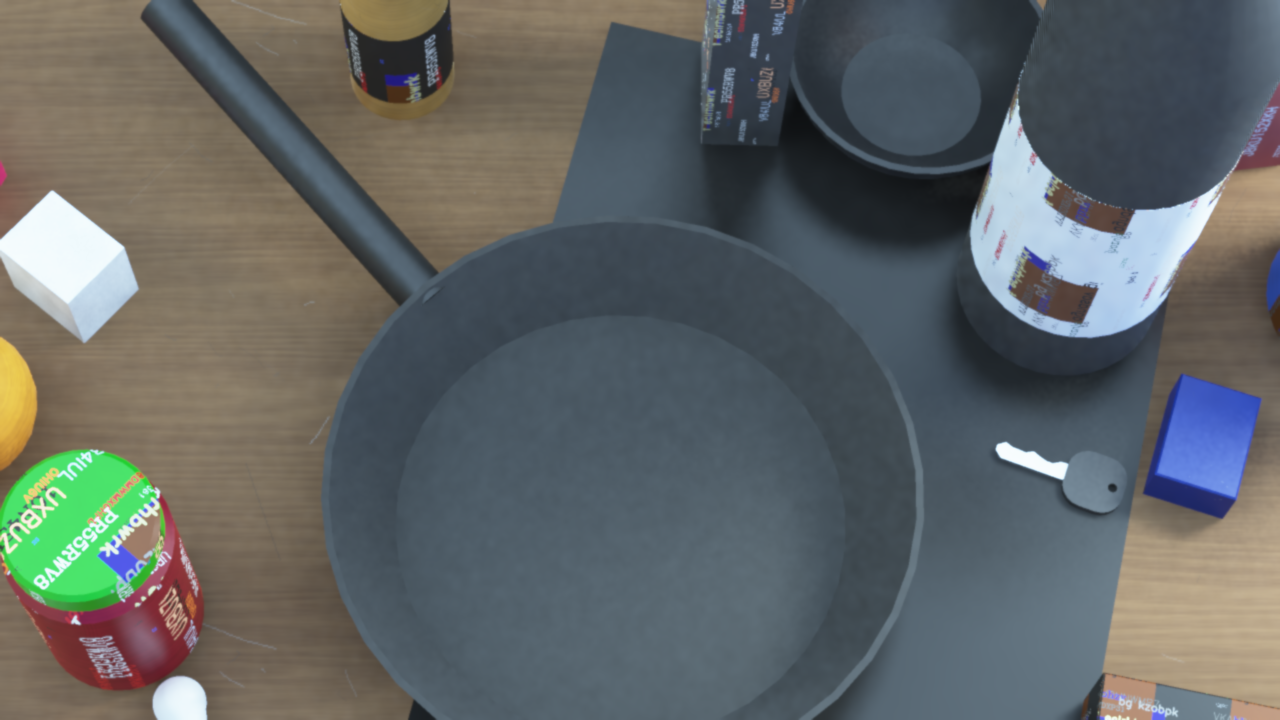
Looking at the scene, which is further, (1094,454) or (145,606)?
(1094,454)

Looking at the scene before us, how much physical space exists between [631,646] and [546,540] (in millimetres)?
57

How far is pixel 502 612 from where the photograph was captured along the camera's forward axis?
1015mm

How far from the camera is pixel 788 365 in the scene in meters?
1.055

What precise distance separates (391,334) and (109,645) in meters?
0.173

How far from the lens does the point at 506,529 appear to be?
102.9cm

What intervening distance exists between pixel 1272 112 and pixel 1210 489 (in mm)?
167

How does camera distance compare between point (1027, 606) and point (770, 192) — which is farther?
point (770, 192)

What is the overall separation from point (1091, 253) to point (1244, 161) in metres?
0.175

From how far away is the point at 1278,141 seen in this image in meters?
1.091

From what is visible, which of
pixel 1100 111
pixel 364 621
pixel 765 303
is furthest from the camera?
pixel 765 303

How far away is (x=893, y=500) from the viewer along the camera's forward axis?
1010 mm

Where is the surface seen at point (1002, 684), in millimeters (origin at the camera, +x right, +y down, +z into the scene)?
(147, 132, 1014)

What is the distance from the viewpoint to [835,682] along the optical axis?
96.9 cm

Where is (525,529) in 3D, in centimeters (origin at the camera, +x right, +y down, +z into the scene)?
(-4.7, 7.0, 103.0)

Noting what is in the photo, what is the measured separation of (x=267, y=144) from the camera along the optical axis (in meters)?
1.038

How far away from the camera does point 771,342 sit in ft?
3.463
